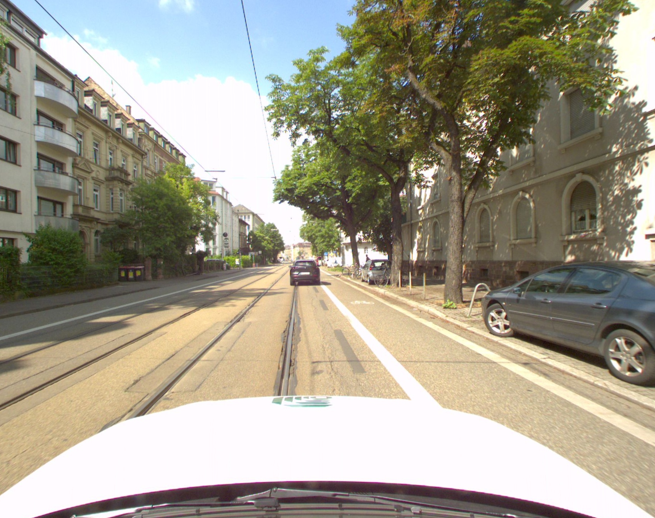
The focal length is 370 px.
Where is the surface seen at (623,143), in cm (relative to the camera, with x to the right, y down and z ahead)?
(791, -307, 1068)

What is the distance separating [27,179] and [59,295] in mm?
10773

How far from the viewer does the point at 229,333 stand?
7706 millimetres

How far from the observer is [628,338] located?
4831 millimetres

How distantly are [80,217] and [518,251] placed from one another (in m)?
28.9

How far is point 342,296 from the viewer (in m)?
15.7

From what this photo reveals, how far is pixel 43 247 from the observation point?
1627 cm

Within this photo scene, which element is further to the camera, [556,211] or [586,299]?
[556,211]

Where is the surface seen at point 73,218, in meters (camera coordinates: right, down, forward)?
(-18.85, -2.92, 25.75)

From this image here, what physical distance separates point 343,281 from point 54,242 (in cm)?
1788

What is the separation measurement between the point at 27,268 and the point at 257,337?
16509 millimetres

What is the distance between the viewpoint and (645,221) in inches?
398

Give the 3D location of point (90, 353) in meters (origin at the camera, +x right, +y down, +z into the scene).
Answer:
(-4.06, 1.60, 5.97)

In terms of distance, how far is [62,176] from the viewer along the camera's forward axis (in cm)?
2350

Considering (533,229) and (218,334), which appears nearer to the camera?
(218,334)

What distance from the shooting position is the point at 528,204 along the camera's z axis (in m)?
15.1

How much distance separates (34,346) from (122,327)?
1921 millimetres

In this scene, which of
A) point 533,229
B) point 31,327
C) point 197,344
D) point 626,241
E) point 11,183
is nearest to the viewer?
point 197,344

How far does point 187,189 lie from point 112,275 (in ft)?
41.6

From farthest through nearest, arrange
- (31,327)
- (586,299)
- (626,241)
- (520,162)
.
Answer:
(520,162) > (626,241) > (31,327) > (586,299)

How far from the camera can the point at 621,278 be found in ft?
16.7

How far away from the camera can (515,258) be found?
15.8m

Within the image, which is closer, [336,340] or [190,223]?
[336,340]
